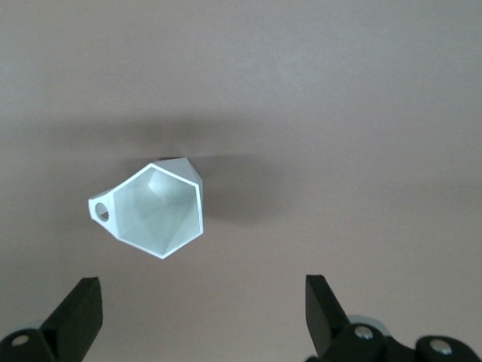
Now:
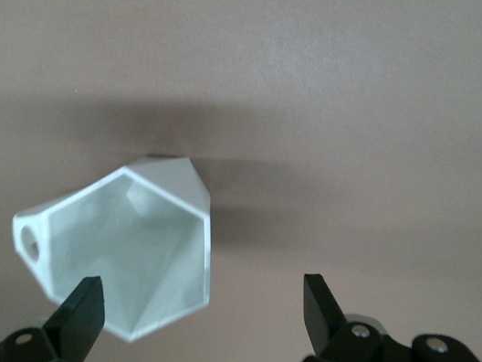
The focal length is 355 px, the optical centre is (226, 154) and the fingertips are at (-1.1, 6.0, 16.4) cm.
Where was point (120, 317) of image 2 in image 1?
[155, 247]
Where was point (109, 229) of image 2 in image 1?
[142, 205]
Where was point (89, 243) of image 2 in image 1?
[132, 213]
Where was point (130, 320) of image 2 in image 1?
[161, 248]
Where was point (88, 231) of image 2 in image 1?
[131, 206]
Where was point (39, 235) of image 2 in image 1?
[108, 206]
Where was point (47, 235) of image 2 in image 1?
[112, 205]
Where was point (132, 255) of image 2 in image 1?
[157, 219]
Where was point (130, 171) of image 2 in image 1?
[155, 165]
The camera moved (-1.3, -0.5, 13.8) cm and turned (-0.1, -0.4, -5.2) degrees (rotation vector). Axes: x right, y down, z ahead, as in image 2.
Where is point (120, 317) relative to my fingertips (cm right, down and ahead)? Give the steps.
Same point in image 1: (155, 247)
Lens distortion: small
Without the rotation = (155, 247) rotated by (0.1, 0.4, 5.2) degrees = (150, 240)
Parallax in y = 240 - 317 = -77 px
Pixels from centre = 240 - 154 = 86 px
Depth = (focal length * move down - pixels from centre * move ahead) / parallax = (355 * (-0.5) - 86 * 13.8) / (-77) = (-177.5 - 1186.8) / (-77) = -1364.3 / (-77) = 17.7 cm
Right of the camera ≈ -5.4 cm
Down from the camera ≈ 8.3 cm
Offset = (right, down, depth) - fingertips = (-5.4, 8.3, 17.7) - (-1.1, 6.0, 16.4) = (-4.3, 2.3, 1.3) cm
Between the fingers? no
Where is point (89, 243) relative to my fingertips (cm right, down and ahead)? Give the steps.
Same point in image 1: (132, 213)
Lens distortion: small
Without the rotation = (132, 213) rotated by (0.1, 0.4, 5.2) degrees = (130, 204)
Parallax in x = 130 - 89 = 41 px
Pixels from centre = 130 - 226 = -96 px
Depth = (focal length * move right - pixels from centre * move ahead) / parallax = (355 * (-1.3) - (-96) * 13.8) / 41 = (-461.5 - (-1324.8)) / 41 = 863.3 / 41 = 21.1 cm
Right of the camera = (x - centre x) * depth / focal length = (89 - 226) * 21.1 / 355 = -8.1 cm
Down from the camera = (y - centre y) * depth / focal length = (243 - 154) * 21.1 / 355 = 5.3 cm
Offset = (right, down, depth) - fingertips = (-8.1, 5.3, 21.1) - (-1.1, 6.0, 16.4) = (-7.0, -0.7, 4.7) cm
Between the fingers? no
